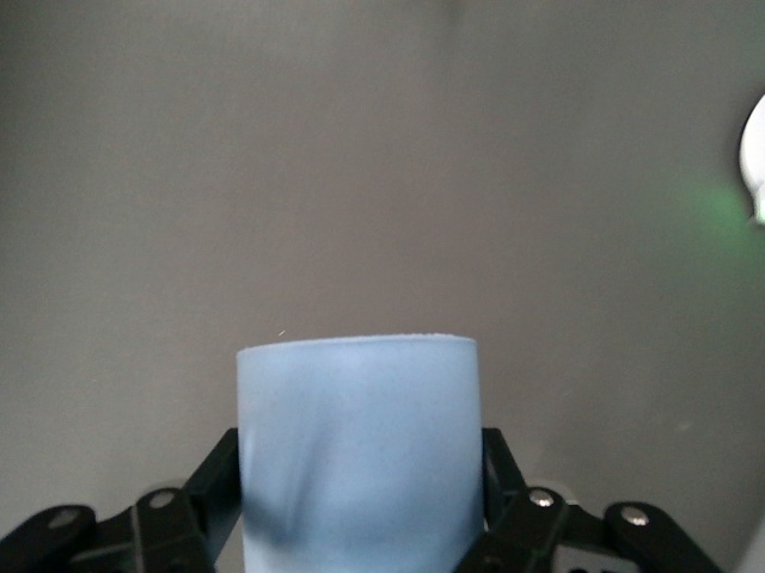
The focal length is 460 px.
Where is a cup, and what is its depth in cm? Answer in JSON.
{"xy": [360, 426], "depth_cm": 10.3}
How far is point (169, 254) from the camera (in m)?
0.478
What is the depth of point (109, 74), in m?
0.435
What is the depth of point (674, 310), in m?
0.553
